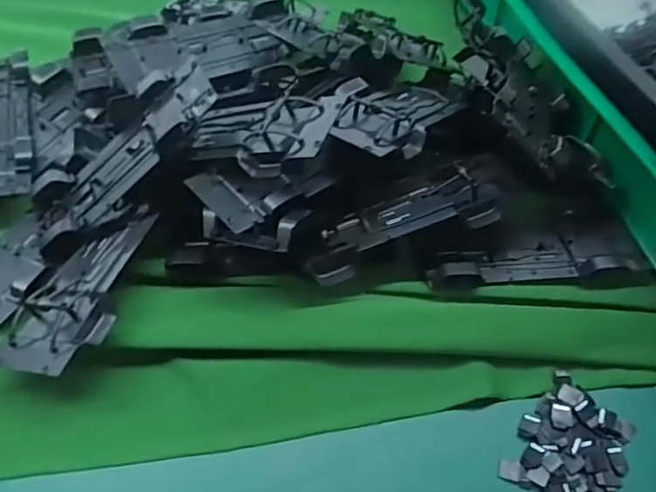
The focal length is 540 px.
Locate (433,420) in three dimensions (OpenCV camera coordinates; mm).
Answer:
(78, 130, 402)

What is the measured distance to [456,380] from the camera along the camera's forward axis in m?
0.414

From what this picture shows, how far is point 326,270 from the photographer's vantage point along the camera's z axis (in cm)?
43.1

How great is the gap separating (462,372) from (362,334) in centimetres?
8.4

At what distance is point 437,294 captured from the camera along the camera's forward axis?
44.3 centimetres

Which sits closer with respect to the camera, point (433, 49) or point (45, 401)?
point (45, 401)

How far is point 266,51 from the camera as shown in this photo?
1.814 ft

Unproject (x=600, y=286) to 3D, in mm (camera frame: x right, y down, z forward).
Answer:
(243, 36, 476)

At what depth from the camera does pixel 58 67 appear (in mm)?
562

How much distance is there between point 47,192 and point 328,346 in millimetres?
277

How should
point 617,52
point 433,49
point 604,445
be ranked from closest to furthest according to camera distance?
point 604,445 < point 617,52 < point 433,49

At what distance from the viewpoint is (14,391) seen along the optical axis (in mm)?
408

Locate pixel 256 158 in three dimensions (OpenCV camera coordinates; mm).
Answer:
(-53, -65, 406)

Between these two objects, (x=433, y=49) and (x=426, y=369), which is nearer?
(x=426, y=369)

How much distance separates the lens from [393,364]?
0.427 m

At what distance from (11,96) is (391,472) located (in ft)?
1.655

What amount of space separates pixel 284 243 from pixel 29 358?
0.194 metres

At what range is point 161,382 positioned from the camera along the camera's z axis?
1.378 feet

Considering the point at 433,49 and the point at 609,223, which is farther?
the point at 433,49

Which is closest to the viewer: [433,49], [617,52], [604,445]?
[604,445]

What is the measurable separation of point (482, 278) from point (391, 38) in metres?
0.264

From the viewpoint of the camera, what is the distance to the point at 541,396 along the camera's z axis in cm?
40.8

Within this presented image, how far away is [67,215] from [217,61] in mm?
199
